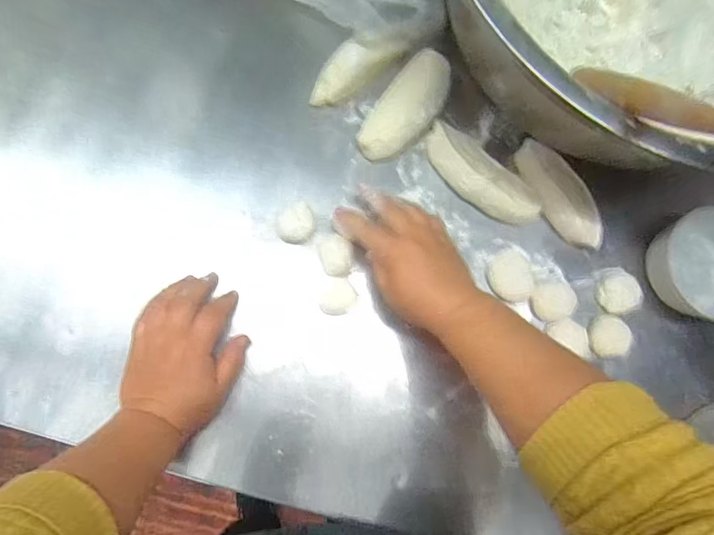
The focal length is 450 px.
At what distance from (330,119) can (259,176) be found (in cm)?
9.7

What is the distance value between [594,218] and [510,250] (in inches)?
3.48

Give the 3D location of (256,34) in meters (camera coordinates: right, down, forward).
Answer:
(-0.106, -0.247, 0.476)

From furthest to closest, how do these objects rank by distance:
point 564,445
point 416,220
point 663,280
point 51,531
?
point 663,280, point 416,220, point 564,445, point 51,531

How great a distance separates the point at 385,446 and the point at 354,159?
29.2 centimetres

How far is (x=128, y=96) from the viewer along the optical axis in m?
0.458

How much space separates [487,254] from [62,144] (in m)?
0.440

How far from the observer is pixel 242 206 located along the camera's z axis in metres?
0.454

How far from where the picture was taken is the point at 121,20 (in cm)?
45.6

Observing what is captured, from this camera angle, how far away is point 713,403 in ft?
1.520

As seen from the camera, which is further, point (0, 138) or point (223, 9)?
point (223, 9)

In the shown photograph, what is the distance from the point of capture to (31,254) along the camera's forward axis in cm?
42.4

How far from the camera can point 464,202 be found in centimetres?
47.7

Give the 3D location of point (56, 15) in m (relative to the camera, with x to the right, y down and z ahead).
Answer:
(-0.296, -0.249, 0.445)

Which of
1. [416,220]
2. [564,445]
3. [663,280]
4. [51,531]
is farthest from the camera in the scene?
[663,280]

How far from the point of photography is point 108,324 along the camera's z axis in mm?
422

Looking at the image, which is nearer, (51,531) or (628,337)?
(51,531)

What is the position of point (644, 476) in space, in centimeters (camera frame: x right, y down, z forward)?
(16.1, 11.7, 25.2)

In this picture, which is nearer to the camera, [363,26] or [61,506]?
[61,506]

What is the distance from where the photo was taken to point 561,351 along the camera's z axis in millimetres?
338

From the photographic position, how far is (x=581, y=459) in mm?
277

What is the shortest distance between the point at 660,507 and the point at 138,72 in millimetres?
551
